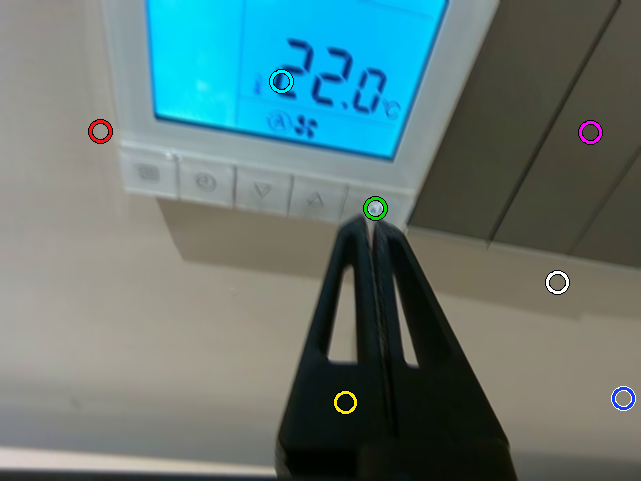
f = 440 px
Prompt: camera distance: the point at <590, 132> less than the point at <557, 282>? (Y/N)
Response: Y.

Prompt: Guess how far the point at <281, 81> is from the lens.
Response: Around 106 mm.

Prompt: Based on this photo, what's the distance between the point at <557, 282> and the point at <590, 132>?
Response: Around 80 mm.

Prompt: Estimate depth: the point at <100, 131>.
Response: Around 135 mm.

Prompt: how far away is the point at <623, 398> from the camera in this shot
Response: Around 236 mm.

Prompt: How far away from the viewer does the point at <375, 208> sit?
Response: Around 130 mm.

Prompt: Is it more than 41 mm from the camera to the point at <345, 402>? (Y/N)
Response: Y.

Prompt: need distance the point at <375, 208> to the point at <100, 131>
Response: Around 87 mm.

